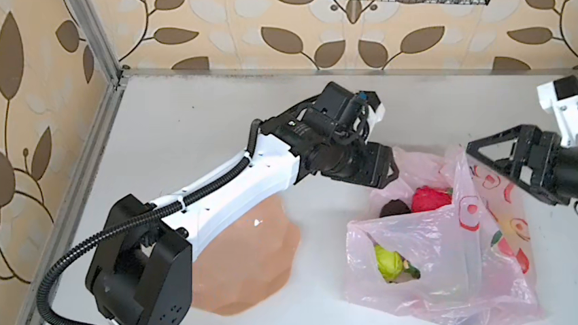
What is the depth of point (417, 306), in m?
0.829
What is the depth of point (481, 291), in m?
0.795
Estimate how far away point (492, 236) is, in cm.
80.8
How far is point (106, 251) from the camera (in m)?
0.490
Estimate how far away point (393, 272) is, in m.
0.868
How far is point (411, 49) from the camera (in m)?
1.217
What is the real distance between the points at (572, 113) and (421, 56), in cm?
65.9
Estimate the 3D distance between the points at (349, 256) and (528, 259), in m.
0.308
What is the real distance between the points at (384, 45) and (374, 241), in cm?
55.4
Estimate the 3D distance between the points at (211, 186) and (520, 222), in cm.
63.5
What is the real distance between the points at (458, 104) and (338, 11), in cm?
38.1
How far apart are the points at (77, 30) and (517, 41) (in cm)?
101.9
